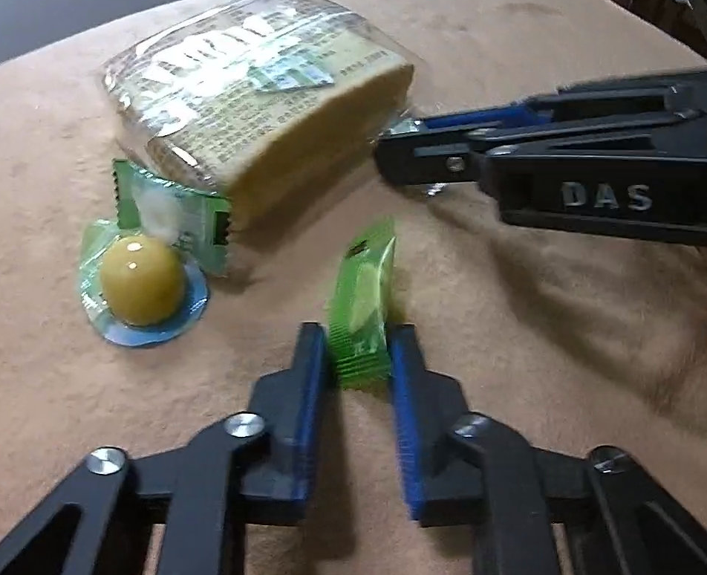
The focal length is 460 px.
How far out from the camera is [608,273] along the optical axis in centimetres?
15.4

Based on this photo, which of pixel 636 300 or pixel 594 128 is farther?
pixel 636 300

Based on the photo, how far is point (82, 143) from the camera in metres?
0.171

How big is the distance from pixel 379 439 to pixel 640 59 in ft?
1.148

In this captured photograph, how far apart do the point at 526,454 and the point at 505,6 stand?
1.150 ft

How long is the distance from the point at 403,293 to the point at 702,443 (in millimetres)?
119

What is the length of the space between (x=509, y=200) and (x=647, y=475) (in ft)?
0.237

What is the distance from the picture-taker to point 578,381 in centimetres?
12.9

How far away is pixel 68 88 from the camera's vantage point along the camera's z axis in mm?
194

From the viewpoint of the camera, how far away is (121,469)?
6.8 centimetres

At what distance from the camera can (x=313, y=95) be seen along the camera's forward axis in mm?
148

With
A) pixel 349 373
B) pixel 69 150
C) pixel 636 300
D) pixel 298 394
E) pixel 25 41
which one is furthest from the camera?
pixel 25 41

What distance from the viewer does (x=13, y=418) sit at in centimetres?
10.5

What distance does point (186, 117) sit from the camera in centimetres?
13.5

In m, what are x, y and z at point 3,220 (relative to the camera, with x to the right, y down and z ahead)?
(-0.141, -0.021, 0.143)

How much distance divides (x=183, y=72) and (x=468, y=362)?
0.137m

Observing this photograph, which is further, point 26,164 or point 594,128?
point 26,164

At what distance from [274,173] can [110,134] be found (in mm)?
95

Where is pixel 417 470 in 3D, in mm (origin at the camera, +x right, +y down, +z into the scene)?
(11, 32, 74)

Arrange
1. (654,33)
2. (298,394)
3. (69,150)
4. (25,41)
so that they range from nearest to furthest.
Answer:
(298,394), (69,150), (654,33), (25,41)

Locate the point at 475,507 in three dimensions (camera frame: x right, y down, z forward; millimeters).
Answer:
(20, 38, 69)

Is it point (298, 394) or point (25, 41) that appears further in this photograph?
point (25, 41)

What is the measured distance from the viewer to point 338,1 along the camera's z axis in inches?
10.74
